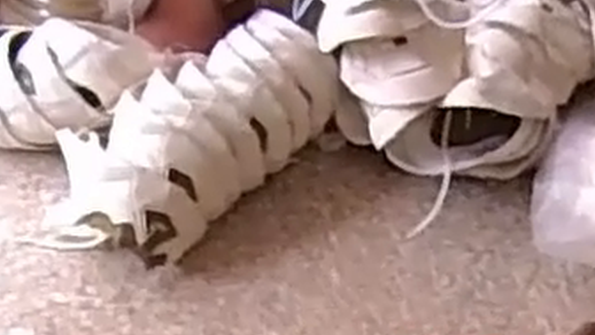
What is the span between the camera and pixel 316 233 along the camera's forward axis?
4.064 feet

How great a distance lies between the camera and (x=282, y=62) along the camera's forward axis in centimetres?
126.8

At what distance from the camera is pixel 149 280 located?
1139 millimetres

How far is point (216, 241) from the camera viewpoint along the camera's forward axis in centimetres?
120.9

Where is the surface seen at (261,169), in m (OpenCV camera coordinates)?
(-0.040, 0.002, 1.231)

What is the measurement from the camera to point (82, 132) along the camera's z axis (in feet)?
3.98

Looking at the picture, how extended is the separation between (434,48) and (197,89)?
0.27 m

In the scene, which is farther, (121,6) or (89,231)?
(121,6)

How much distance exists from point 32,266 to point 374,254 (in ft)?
1.18

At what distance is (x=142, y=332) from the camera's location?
3.531 ft

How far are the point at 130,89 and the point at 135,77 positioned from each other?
0.095 ft

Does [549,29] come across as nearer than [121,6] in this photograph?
Yes

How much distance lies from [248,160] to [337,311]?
0.639 feet

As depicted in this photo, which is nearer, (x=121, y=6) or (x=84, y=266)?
(x=84, y=266)

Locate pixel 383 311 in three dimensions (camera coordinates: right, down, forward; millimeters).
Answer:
(88, 146, 1147)

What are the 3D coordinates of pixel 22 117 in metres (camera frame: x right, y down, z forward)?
(-0.304, -0.055, 1.242)

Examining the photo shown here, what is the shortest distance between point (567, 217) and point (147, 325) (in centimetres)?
43.9

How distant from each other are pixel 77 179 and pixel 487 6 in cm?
48.6

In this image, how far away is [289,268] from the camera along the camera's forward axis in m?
1.19

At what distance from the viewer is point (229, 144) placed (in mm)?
1191

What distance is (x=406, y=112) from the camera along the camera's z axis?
1243 mm
